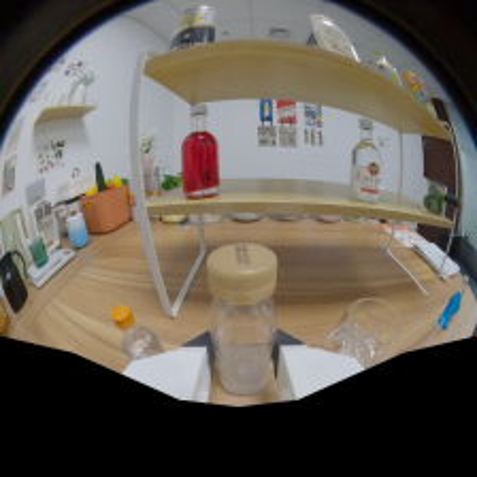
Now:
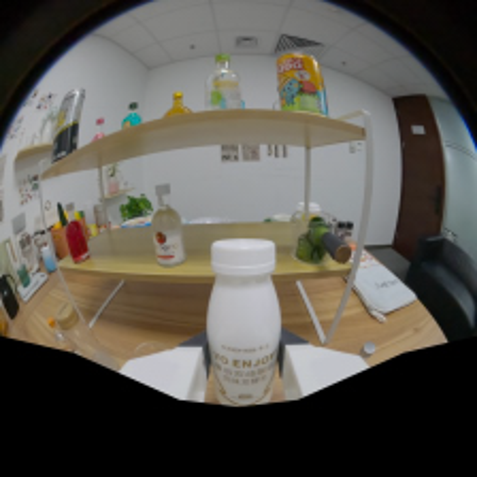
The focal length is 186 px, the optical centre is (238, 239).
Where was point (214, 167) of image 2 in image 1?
[251, 151]
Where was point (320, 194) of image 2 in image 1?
hidden
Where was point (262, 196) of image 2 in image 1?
hidden
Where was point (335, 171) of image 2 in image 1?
hidden
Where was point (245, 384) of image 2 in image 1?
moved
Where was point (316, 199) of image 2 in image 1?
hidden
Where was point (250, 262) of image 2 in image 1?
moved
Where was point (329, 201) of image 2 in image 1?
hidden
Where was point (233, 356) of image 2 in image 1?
moved
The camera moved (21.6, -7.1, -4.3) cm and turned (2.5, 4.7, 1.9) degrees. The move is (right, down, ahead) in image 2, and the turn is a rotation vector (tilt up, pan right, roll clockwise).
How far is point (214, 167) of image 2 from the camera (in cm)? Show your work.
Same point in image 1: (251, 151)
Lens distortion: too large to triangulate
Estimated depth: about 188.8 cm
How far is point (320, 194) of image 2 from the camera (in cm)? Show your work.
Same point in image 1: hidden, so can't triangulate
Estimated depth: about 199.6 cm
